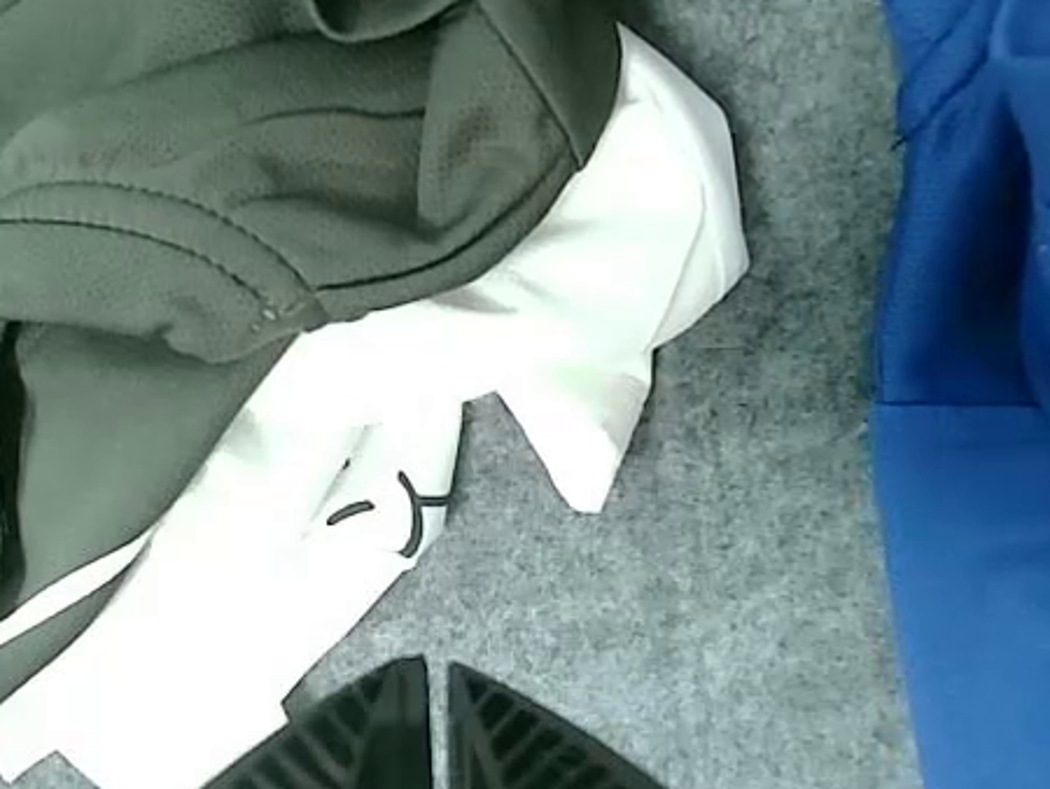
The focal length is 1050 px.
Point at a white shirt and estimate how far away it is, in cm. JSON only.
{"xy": [449, 390], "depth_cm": 18.2}
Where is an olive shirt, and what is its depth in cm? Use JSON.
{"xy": [99, 180], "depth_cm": 17.1}
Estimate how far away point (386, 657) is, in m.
0.230
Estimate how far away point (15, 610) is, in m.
0.205
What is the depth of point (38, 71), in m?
0.189
